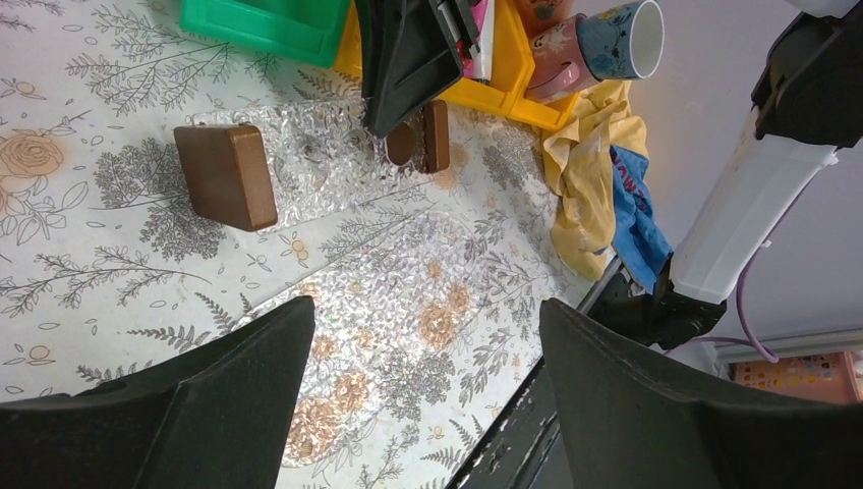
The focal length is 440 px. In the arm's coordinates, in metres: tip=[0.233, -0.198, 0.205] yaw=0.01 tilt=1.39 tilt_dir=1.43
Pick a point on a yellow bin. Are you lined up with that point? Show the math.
Yellow bin: pixel (499, 99)
Where the gripper would land if it went straight down: (245, 380)
Gap right in the picture ≈ 0.217 m
Gap up in the picture ≈ 0.347 m
Picture right, in the arm's axes = (cos(yaw), sin(yaw)) = (cos(0.01), sin(0.01)) = (1.000, 0.010)
Picture up, in the arm's axes = (-sin(yaw), cos(yaw)) = (-0.010, 1.000)
Move = gap right × picture right + gap up × picture up = 0.217 × (1.000, 0.010) + 0.347 × (-0.010, 1.000) = (0.214, 0.349) m
Target = tip + move = (0.233, -0.198) + (0.214, 0.349) = (0.447, 0.151) m
Distance to move = √(0.214² + 0.349²) = 0.409 m
Lined up (within 0.02 m)? 0.409 ≥ 0.02, so no
